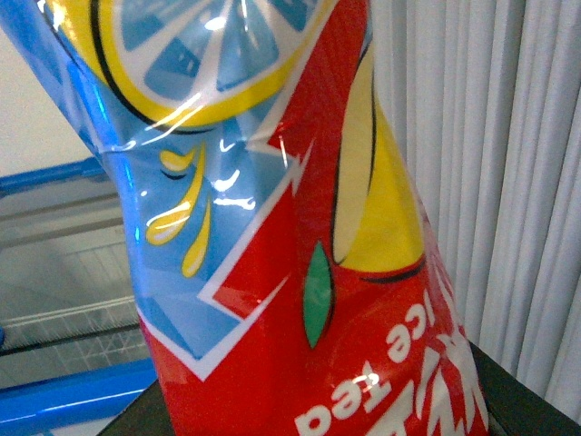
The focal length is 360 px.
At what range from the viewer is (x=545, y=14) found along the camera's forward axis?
0.30 m

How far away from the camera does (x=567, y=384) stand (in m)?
0.38

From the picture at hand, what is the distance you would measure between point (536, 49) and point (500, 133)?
88mm

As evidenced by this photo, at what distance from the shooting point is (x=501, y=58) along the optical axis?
1.158 ft

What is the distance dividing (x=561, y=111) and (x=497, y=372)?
33.4 centimetres

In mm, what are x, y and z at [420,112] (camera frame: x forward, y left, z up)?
(526, -190, 161)

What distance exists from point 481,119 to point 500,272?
18.5 cm

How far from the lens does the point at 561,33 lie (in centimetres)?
29.3

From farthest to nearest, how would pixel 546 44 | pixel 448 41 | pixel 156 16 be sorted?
1. pixel 448 41
2. pixel 546 44
3. pixel 156 16

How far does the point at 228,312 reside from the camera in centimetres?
5.7

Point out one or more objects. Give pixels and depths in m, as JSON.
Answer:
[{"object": "drink", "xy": [299, 272], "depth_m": 0.058}, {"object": "pleated curtain", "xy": [509, 136], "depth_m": 0.372}]

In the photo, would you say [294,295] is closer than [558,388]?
Yes

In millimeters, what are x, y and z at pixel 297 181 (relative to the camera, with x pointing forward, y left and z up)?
(57, -1, 7)

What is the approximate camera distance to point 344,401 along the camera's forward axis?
2.37 inches

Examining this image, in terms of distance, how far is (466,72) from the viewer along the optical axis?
409 millimetres

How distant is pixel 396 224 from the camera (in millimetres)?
63

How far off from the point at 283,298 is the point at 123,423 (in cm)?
3.3

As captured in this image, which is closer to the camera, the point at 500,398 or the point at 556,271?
the point at 500,398
